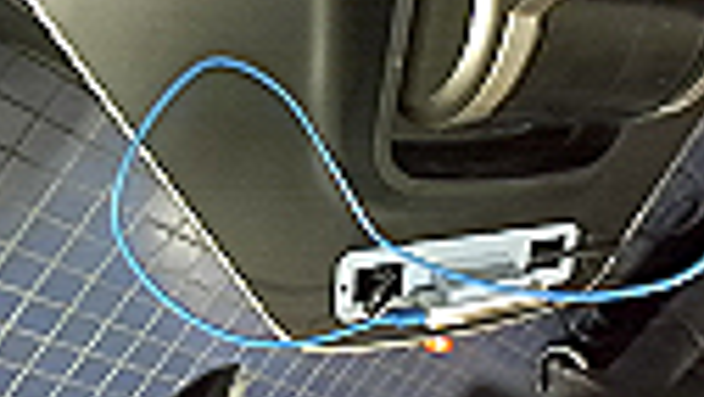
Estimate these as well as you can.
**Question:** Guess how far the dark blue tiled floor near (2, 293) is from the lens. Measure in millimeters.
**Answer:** 557

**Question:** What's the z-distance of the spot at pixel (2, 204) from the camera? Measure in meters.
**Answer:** 0.522

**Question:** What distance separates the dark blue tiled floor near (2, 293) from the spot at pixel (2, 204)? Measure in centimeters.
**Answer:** 11.5

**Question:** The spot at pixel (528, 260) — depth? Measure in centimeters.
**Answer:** 41.3

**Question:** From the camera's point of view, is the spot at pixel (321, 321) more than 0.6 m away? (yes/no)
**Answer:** no

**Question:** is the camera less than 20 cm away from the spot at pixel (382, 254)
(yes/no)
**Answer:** no

